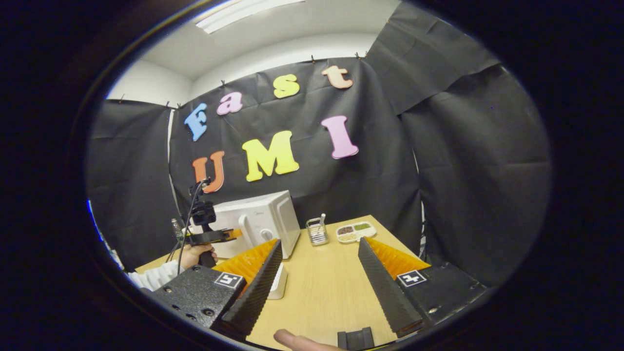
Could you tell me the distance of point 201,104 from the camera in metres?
0.957

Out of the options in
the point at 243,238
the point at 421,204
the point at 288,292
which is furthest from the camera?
the point at 421,204

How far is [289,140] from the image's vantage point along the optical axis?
96.2 cm

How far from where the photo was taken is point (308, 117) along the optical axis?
3.125 feet

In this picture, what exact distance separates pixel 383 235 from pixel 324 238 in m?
0.235

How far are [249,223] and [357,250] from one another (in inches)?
14.80

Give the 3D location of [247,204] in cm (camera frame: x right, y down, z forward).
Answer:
(-23.5, 10.2, 51.2)

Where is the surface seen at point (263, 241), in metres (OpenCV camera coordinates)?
(-0.170, 0.242, 0.472)

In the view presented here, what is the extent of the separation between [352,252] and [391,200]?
0.547m

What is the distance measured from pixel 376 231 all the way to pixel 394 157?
0.546 meters

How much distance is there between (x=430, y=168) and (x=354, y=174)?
0.460 metres

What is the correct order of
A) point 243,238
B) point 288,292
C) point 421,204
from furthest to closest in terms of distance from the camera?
point 421,204, point 243,238, point 288,292

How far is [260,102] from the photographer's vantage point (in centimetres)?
98.4

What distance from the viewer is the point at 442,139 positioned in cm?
55.9

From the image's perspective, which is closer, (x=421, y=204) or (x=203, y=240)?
(x=203, y=240)

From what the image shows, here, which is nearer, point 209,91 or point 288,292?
point 288,292

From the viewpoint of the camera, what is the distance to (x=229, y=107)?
0.982 metres

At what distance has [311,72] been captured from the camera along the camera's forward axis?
96.3 centimetres

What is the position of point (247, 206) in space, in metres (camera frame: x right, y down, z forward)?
(-0.220, 0.104, 0.478)

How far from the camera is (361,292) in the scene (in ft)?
0.814

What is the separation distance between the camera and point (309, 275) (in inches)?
14.49

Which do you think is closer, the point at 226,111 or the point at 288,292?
the point at 288,292

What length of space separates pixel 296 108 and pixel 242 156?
1.710ft
